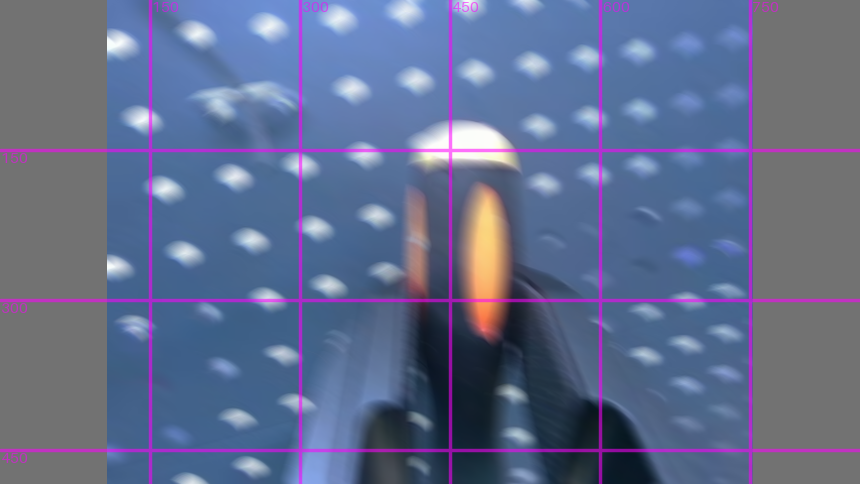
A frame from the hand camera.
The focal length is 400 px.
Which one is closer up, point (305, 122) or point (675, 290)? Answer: Point (305, 122)
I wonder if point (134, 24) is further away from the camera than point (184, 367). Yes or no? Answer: No
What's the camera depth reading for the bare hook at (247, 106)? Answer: 128 mm
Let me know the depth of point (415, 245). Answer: 84 mm
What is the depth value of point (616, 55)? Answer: 142 mm
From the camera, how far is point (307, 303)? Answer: 142 mm
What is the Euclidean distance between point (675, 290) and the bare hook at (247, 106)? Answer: 178 mm
